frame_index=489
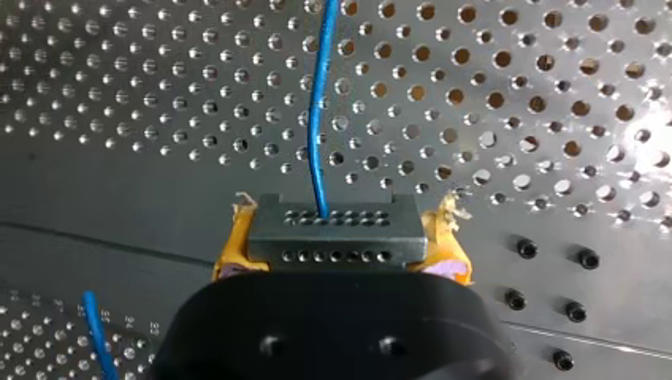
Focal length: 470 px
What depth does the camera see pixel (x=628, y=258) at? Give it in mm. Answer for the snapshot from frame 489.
244 millimeters.

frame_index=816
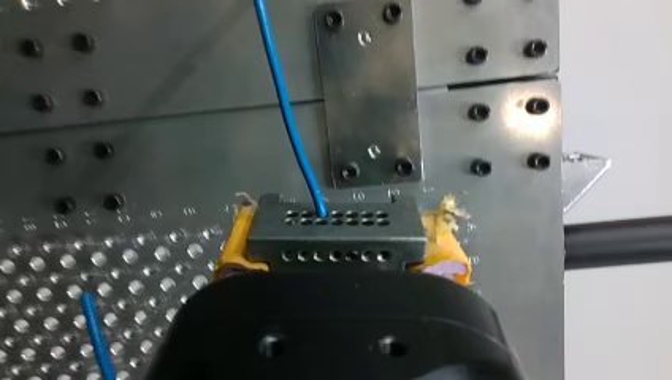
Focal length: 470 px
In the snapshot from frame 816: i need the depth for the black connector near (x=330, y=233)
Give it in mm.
115 millimeters.

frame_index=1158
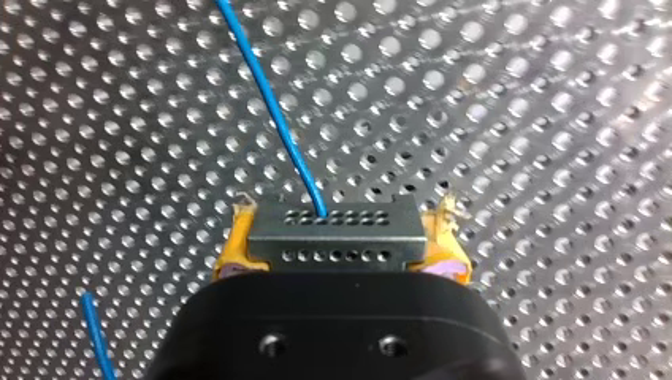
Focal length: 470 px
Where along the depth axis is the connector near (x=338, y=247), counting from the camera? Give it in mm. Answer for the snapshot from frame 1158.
114 millimeters.

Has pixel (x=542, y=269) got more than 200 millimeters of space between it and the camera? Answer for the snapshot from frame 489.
Yes.

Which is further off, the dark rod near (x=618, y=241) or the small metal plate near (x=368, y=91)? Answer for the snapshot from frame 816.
The dark rod.

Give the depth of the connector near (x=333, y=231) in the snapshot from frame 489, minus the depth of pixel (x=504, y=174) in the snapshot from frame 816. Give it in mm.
-151 millimeters.

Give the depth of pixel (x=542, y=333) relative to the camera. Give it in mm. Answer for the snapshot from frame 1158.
288 millimeters.

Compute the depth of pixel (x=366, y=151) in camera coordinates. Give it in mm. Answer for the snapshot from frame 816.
263 millimeters.

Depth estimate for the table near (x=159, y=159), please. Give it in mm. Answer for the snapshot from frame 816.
276 millimeters.

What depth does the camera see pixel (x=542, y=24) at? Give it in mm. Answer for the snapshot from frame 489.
230 millimeters.

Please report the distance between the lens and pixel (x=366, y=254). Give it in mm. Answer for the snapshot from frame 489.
115 millimeters.

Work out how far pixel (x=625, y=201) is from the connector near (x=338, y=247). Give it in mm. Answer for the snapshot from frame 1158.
199 millimeters.

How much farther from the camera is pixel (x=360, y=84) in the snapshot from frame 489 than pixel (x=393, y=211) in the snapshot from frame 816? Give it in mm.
134 millimeters.

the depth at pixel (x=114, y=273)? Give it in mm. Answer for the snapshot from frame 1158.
353 millimeters.

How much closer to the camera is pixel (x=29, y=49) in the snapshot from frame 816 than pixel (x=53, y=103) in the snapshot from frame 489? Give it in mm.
44 millimeters.

